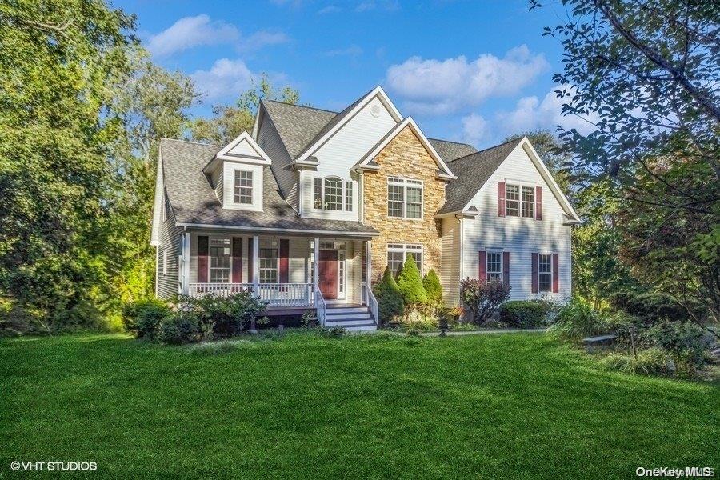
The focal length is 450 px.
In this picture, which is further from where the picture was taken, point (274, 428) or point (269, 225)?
point (269, 225)

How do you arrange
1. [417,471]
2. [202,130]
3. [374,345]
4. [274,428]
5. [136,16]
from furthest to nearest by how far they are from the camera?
[202,130] → [136,16] → [374,345] → [274,428] → [417,471]

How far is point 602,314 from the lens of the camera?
12070 mm

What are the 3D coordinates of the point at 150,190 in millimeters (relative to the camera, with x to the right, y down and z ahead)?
(-11488, -2746, 24641)

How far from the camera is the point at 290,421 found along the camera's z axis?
5887mm

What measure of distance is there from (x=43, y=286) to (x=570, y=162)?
731 inches

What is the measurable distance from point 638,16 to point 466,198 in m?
14.3

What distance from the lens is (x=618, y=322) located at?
1047cm

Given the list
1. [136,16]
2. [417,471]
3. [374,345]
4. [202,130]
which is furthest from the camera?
[202,130]

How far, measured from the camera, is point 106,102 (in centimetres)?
1752

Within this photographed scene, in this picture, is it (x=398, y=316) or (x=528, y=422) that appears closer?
(x=528, y=422)

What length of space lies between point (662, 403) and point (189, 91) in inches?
1185

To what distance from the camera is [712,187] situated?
3936 millimetres

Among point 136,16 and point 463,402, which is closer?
point 463,402

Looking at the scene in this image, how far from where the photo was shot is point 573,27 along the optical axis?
4.23m

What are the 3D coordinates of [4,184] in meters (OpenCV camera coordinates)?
(-9.03, -1.41, 11.39)

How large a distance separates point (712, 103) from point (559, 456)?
3.70m

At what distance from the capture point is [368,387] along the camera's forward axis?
738 centimetres

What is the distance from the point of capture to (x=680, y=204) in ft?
13.0

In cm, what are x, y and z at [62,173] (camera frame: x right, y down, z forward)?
(-975, -219, 1473)

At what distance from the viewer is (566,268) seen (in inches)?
813

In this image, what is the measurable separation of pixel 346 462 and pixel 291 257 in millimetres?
12678

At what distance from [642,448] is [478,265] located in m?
13.7
